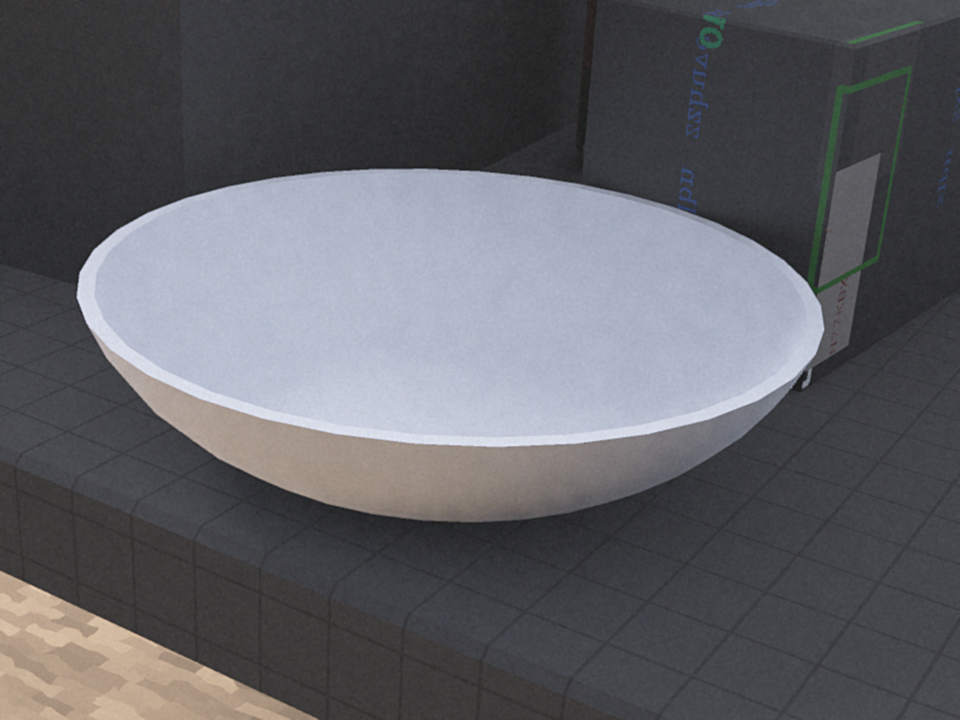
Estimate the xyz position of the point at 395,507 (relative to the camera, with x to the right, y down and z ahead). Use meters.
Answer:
(-0.014, 0.024, 0.248)

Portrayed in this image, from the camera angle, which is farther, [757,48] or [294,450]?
[757,48]

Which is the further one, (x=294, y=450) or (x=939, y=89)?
(x=939, y=89)

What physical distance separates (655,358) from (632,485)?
0.076 metres

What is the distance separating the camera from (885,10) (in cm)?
34.0

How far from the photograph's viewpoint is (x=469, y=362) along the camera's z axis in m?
0.331

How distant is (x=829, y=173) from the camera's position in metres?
0.315

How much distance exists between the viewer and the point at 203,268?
324 millimetres

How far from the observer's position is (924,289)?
1.239ft

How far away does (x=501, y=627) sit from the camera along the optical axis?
24.5cm

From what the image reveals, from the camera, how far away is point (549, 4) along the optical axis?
0.492 meters

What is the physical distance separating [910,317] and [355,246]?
13.9cm

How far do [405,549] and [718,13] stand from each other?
13.9 cm

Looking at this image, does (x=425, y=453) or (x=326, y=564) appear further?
(x=326, y=564)

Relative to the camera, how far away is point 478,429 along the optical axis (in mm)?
301

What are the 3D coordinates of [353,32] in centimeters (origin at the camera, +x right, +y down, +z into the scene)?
(-3.3, -8.5, 39.1)

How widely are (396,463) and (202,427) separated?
0.035 metres
